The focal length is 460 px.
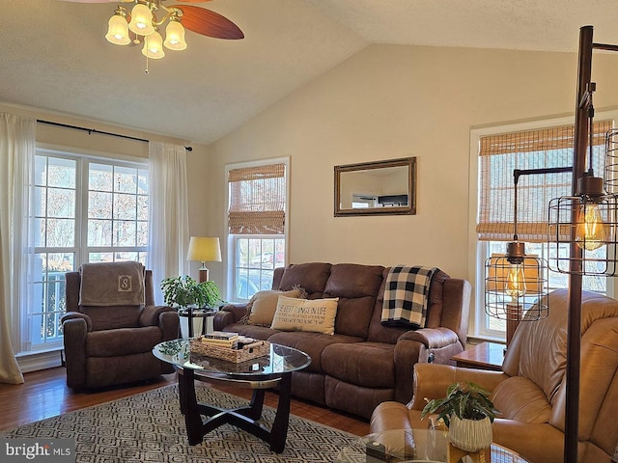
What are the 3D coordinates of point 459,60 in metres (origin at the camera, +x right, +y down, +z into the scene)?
(1.26, -1.44, 3.82)

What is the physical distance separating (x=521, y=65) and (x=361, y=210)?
5.96ft

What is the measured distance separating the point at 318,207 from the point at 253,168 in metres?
1.12

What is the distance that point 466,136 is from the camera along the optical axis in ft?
12.4

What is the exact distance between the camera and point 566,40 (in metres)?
2.94

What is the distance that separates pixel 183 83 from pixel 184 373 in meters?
2.86

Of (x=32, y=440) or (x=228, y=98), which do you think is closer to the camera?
(x=32, y=440)

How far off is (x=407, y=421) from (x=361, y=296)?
2022 mm

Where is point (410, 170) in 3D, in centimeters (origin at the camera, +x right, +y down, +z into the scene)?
(91, -55, 409)

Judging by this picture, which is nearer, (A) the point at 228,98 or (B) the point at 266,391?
(B) the point at 266,391

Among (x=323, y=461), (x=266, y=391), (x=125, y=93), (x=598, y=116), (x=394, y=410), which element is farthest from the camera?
(x=125, y=93)

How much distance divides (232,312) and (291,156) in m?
1.83

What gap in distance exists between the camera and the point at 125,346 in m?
3.89

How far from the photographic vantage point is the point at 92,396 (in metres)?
3.66

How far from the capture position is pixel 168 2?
10.8 feet

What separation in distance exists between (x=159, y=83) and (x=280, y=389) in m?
3.13

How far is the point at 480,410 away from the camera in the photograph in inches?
56.5

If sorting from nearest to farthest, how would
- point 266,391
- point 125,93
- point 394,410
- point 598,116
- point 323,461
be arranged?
point 394,410, point 323,461, point 598,116, point 266,391, point 125,93

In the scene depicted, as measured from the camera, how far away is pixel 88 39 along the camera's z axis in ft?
11.9

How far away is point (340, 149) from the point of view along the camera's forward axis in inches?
182

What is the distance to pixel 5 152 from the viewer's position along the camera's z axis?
4.08 m

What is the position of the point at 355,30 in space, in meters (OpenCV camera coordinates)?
(0.41, -1.78, 4.02)
